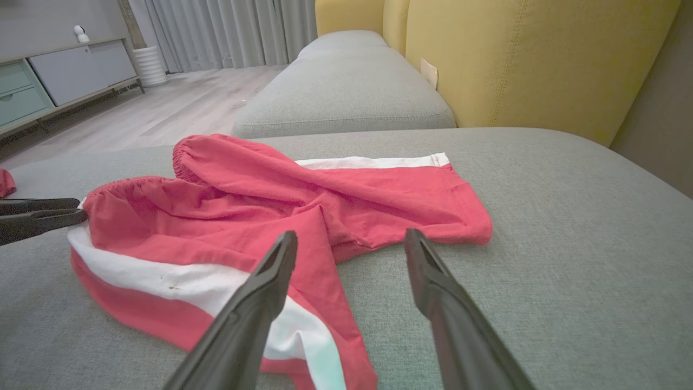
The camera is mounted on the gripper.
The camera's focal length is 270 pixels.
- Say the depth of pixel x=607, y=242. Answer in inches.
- 8.4in.
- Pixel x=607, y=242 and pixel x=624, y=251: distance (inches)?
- 0.5in.
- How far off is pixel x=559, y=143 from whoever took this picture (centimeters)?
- 37.9cm.
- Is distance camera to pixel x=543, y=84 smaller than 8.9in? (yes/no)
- No.
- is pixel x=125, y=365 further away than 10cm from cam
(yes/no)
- Yes.
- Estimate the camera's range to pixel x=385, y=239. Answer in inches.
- 8.3in.
